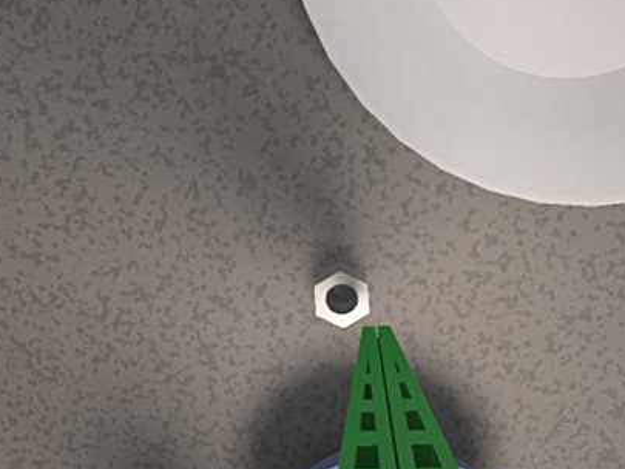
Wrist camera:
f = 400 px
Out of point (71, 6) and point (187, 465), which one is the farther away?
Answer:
point (187, 465)
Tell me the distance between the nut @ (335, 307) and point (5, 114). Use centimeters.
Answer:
14.2
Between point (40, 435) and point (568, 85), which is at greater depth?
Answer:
point (40, 435)
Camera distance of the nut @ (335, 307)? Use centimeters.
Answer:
15.7
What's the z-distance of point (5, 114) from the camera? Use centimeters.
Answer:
15.0
